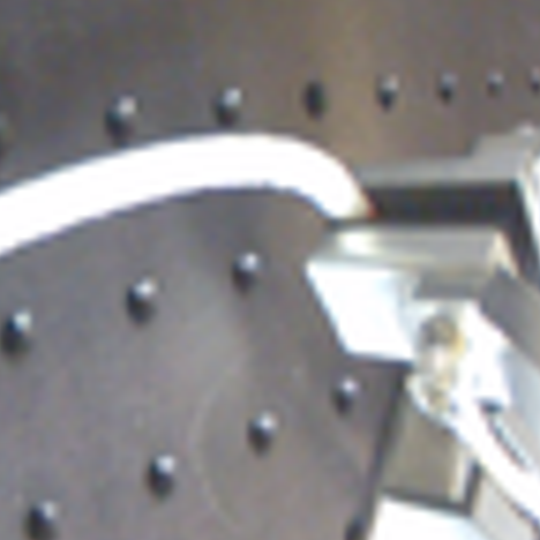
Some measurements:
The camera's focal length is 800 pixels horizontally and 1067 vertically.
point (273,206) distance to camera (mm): 165
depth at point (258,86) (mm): 163
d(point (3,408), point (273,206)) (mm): 66
